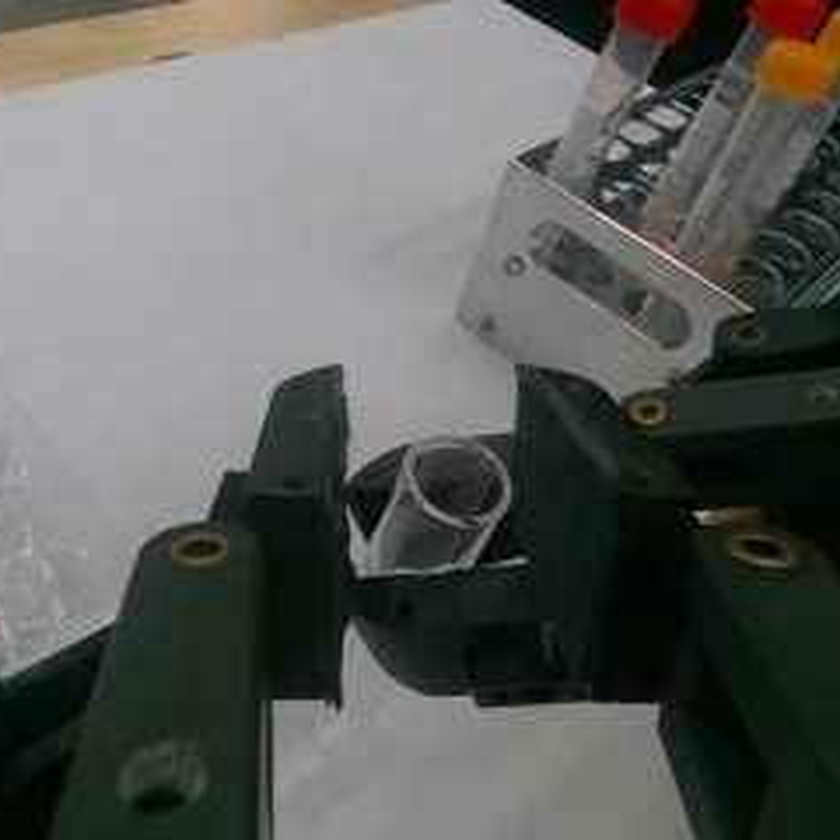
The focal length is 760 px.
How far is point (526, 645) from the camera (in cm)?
8.8
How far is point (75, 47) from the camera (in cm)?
44.8
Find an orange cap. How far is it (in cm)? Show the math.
Pixel: (799, 68)
Edges: (766, 56), (831, 82)
Size in pixels = √((831 − 766)² + (82 − 56)²) = 70 px
True size ≈ 2.0 cm
Depth = focal length × true size ÷ size in pixels = 760 × 2.0 ÷ 70 = 21.7 cm
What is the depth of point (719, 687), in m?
0.069
